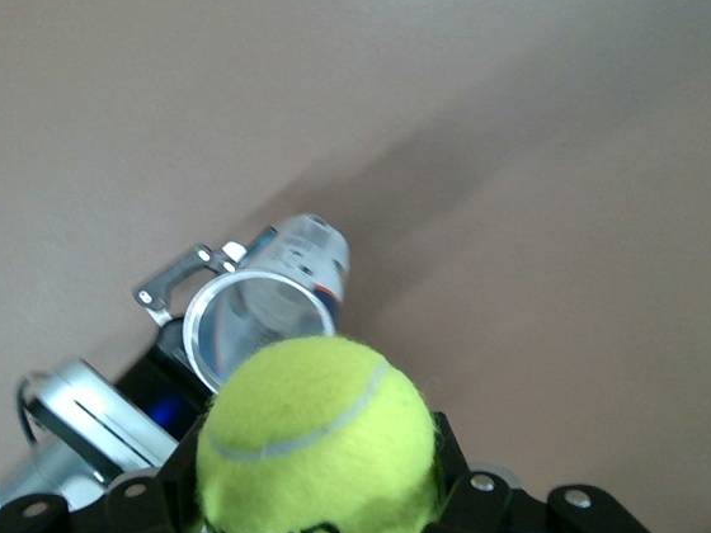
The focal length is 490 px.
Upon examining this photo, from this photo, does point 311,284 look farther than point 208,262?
No

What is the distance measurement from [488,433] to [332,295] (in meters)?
0.324

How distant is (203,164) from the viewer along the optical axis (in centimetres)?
43.4

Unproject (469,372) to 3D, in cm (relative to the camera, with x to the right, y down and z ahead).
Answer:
(11.5, 10.7, 50.2)

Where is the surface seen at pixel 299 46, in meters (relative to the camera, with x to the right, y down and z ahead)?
(-0.047, -0.184, 0.405)

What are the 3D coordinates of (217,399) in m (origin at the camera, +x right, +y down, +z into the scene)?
(-0.036, 0.034, 0.127)

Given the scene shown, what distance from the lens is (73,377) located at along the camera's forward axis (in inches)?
9.59

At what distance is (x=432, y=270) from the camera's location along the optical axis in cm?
46.7

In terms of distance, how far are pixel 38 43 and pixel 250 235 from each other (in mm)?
237

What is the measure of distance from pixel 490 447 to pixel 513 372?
92 mm

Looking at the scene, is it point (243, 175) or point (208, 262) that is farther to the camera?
point (243, 175)

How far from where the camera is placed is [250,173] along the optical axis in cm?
43.7

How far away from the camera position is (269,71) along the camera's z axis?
41.1 centimetres

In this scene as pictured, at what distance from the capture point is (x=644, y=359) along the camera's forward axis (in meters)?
0.499

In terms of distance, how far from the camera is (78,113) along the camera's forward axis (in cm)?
42.0

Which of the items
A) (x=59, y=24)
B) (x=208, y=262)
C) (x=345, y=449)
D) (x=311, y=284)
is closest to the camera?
(x=345, y=449)

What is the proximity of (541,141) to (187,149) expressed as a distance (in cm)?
31.3

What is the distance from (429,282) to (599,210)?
17.0cm

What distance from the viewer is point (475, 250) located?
461mm

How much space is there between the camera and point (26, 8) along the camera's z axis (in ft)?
1.292

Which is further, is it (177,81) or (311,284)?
(177,81)

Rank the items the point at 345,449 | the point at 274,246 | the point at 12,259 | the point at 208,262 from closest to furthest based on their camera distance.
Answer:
1. the point at 345,449
2. the point at 274,246
3. the point at 208,262
4. the point at 12,259

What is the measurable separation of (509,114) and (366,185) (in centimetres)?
13.9
